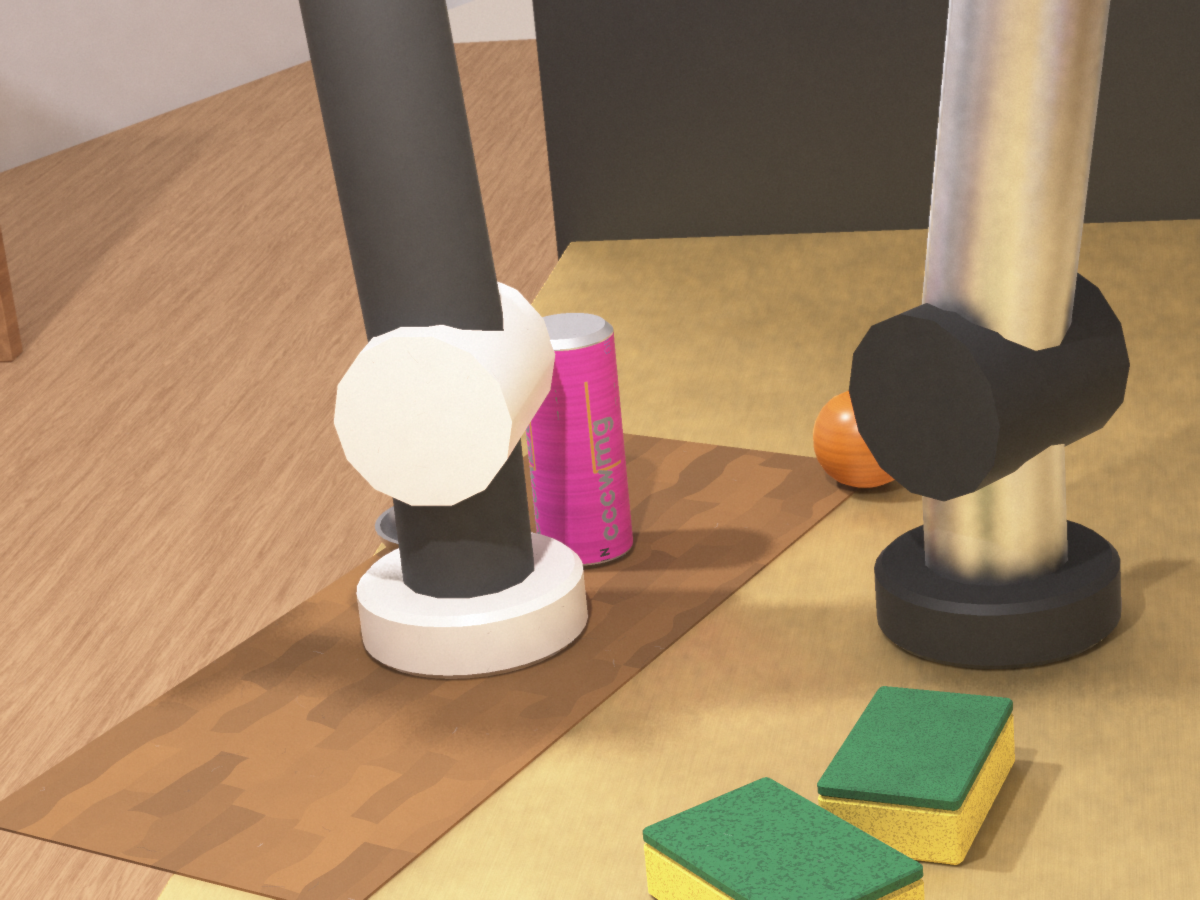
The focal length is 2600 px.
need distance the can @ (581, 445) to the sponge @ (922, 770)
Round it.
About 1 foot.
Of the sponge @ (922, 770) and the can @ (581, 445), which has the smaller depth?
the sponge
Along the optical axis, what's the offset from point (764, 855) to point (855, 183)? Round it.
Approximately 3 feet.
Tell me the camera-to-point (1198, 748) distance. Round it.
Somewhere near 4 feet.
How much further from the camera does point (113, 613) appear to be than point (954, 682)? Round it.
6 feet, approximately.
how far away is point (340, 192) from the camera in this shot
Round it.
Looks like 4 feet.
